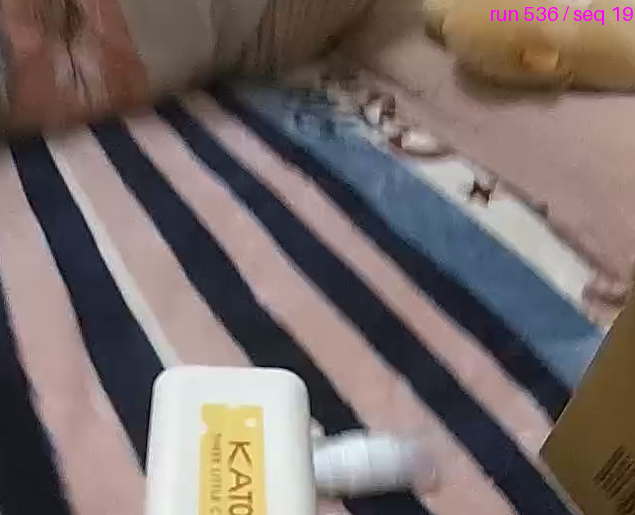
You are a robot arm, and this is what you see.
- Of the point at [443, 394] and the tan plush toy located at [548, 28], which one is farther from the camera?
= tan plush toy located at [548, 28]
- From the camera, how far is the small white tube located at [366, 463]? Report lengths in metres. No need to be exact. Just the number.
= 0.23
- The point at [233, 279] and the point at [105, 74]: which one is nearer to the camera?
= point at [233, 279]
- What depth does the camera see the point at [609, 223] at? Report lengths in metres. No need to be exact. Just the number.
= 0.41
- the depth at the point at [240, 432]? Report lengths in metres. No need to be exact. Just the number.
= 0.12
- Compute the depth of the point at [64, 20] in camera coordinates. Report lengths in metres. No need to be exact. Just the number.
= 0.46
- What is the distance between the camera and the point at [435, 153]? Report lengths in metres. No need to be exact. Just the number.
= 0.54
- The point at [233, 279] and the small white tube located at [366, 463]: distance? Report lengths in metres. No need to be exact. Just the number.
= 0.16
